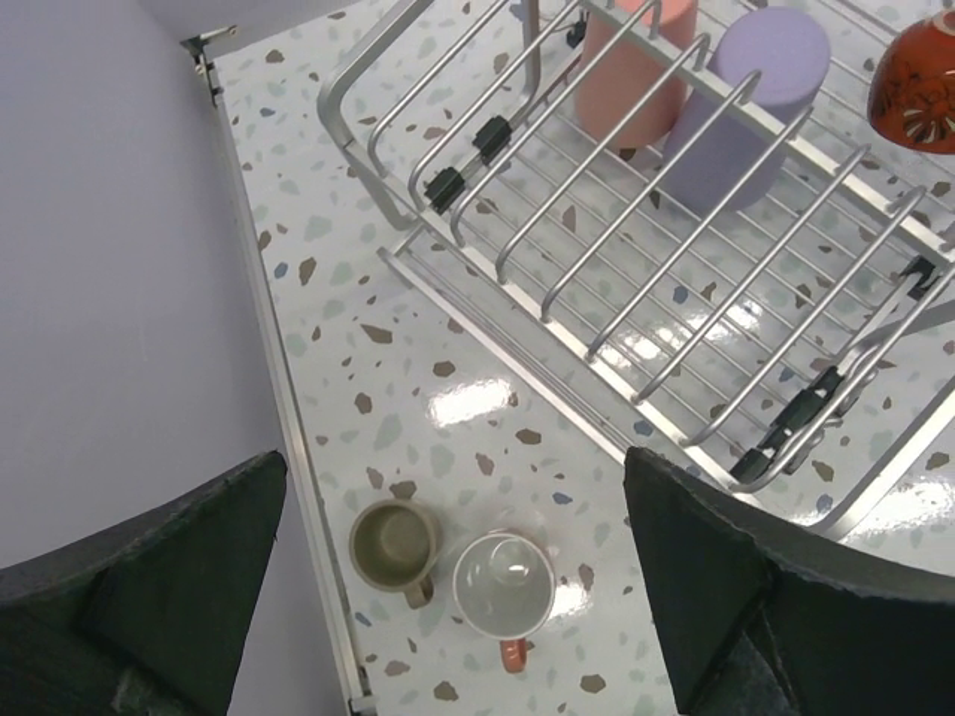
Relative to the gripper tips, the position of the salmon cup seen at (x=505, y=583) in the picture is lower.
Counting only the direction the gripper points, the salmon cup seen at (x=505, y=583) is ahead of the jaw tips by 3.8 inches.
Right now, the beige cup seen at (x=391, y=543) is 14.0 inches from the gripper tips.
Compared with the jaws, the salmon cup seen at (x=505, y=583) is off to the right.
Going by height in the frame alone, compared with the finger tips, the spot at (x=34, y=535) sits lower.
